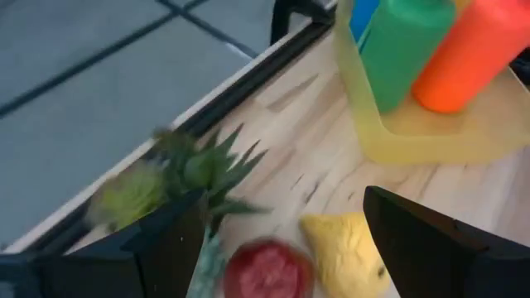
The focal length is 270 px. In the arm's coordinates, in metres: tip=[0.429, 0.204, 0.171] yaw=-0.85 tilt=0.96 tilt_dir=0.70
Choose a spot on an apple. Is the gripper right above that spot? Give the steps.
Apple: at (267, 269)
Spot straight below the gripper: (278, 258)
Gap right in the image ~ -0.008 m
Gap up in the image ~ -0.008 m
Image right, in the arm's axes = (cos(yaw), sin(yaw)) = (cos(-0.85), sin(-0.85)) = (0.660, -0.751)
Image up, in the arm's axes = (-sin(yaw), cos(yaw)) = (0.751, 0.660)
Move = gap right * image right + gap up * image up = -0.008 * (0.660, -0.751) + (-0.008) * (0.751, 0.660) = (-0.011, 0.001) m
New position = tip + move = (0.429, 0.204) + (-0.011, 0.001) = (0.418, 0.205) m
Length of the move = sqrt((-0.011)**2 + 0.001**2) = 0.011 m
Lined up (within 0.02 m)? 0.011 < 0.02, so yes
